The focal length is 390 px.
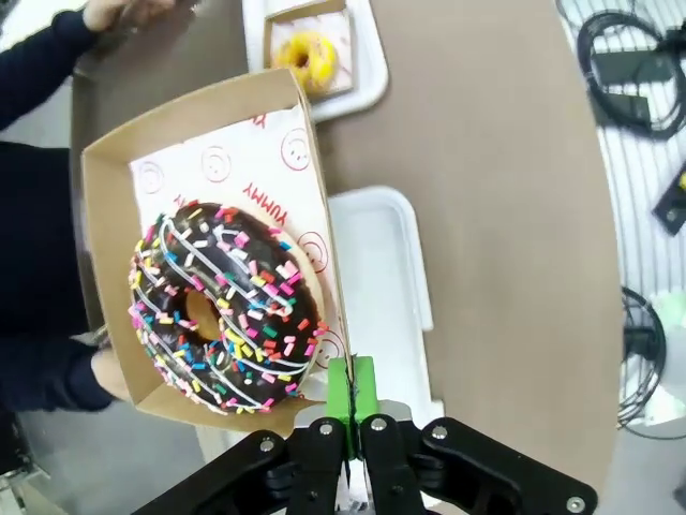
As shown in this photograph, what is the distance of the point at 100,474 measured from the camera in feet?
7.837

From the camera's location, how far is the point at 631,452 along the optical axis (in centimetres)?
52.1

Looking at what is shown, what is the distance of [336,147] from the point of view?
507 millimetres

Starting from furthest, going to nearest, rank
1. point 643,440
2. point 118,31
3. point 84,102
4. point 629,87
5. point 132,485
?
1. point 132,485
2. point 643,440
3. point 629,87
4. point 84,102
5. point 118,31

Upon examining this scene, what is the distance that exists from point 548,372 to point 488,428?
0.113 metres

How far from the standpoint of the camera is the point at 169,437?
1.975m

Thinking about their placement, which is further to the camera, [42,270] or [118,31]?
[42,270]

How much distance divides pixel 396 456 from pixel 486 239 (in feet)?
1.344

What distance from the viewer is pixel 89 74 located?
0.392 metres

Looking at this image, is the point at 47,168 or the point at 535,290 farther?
the point at 47,168

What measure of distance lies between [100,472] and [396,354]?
10.461 ft

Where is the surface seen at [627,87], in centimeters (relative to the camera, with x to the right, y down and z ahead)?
(46.8, -28.6, 46.4)

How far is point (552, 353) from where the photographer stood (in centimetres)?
43.7

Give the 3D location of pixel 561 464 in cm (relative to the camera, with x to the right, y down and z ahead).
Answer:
(31.4, 28.9, 44.0)

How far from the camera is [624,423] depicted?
1.713ft

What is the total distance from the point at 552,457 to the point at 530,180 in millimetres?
382

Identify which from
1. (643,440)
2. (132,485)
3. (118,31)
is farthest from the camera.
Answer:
(132,485)

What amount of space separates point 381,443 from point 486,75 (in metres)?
0.473

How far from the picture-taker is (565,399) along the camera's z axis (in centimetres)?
43.4

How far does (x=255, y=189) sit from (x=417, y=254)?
0.314 metres

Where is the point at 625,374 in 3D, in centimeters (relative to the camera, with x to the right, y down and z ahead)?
(47.5, 18.9, 50.7)

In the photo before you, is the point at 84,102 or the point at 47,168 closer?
the point at 84,102

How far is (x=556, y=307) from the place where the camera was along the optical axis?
0.431 meters
